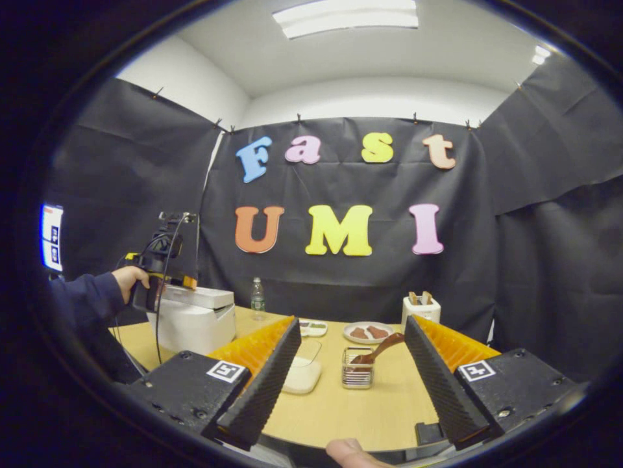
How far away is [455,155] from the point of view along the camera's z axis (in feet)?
3.188

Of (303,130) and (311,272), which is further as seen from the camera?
(303,130)

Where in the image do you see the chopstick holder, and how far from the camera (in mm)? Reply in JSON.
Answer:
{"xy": [359, 376], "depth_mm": 366}

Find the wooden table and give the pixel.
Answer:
(349, 410)

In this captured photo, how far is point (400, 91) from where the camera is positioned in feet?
4.134

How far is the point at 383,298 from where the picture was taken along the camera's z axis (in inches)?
38.18

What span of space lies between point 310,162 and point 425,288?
1.064 m

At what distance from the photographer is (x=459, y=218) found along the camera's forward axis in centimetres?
92.5

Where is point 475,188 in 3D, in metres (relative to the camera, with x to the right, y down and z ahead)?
(0.932, -0.314, 0.890)

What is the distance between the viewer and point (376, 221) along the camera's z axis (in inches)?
41.95

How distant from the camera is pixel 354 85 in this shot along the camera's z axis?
155.5 cm

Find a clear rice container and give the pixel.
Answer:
(303, 373)

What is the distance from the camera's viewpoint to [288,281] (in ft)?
3.641

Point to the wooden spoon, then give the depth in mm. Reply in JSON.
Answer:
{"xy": [381, 348], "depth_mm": 352}

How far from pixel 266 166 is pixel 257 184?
0.506 ft

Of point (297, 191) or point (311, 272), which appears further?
point (297, 191)

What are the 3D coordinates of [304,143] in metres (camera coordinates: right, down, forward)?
(-0.072, -0.669, 1.246)

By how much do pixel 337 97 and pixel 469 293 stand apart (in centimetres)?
214.3

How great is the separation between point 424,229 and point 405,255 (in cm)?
18.8

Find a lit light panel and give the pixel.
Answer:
(346, 16)

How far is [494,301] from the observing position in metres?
0.736

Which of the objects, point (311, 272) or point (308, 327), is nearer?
point (308, 327)
